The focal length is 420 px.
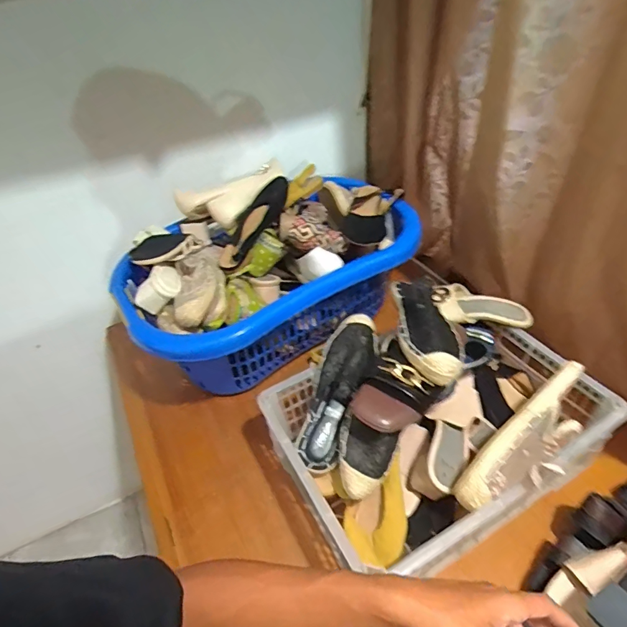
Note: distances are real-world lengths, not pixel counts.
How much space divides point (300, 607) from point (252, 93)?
0.921 m

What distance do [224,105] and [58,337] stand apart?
2.185 ft

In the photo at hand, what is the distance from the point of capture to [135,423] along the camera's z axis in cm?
82.4

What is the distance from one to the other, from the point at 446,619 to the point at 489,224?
607 millimetres

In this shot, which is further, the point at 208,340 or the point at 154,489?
the point at 154,489

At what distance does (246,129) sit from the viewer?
0.968 metres

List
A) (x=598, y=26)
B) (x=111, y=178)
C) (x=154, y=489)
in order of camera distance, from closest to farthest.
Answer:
1. (x=598, y=26)
2. (x=154, y=489)
3. (x=111, y=178)

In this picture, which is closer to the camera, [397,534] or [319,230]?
[397,534]

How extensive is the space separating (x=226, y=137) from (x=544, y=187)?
0.674 metres

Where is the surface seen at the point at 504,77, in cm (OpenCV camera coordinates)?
(27.1, -33.4, 59.1)

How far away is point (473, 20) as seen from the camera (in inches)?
29.28

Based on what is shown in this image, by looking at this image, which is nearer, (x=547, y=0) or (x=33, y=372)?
(x=547, y=0)

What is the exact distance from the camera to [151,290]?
2.370 ft

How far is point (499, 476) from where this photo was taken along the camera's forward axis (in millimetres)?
515

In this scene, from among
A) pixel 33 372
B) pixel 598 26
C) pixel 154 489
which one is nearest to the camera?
pixel 598 26

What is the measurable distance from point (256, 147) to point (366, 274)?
19.10 inches

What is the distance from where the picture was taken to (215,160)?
38.68 inches

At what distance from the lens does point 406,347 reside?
0.552 metres

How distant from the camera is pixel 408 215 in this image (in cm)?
83.2

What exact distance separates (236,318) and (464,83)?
62.1 centimetres

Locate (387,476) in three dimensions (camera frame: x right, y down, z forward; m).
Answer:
(0.102, 0.226, 0.579)

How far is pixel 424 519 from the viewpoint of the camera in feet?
1.937

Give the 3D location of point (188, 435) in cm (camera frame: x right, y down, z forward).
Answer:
(-23.1, 22.6, 77.1)
